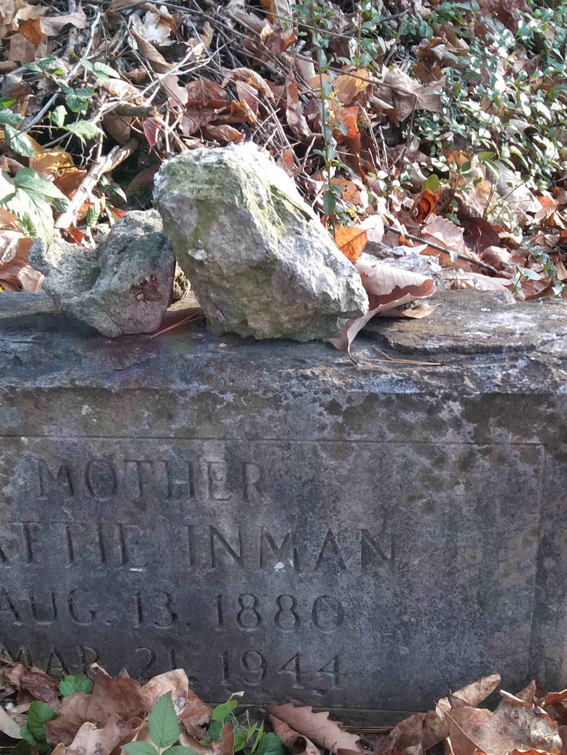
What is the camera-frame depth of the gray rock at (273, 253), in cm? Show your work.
Edges: (206, 148), (305, 341)
Real span across the view ~ 12.7 cm
Span in the image = sqrt((305 - 206)**2 + (341 - 148)**2) = 217 px
Focal length ~ 1040 px
Distance from the camera = focal length * real span / span in the image = 1040 * 12.7 / 217 = 60.9 cm
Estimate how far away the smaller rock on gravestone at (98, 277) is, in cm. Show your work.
Edges: (28, 259), (175, 259)
Real span across the view ~ 9.1 cm
Span in the image = 175 - 28 = 147 px
Distance from the camera = focal length * real span / span in the image = 1040 * 9.1 / 147 = 64.4 cm
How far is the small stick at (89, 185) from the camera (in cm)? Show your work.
Edges: (122, 146), (56, 228)
Real span across the view ~ 10.7 cm
Span in the image = sqrt((122 - 56)**2 + (228 - 146)**2) = 105 px
Distance from the camera = focal length * real span / span in the image = 1040 * 10.7 / 105 = 106.0 cm
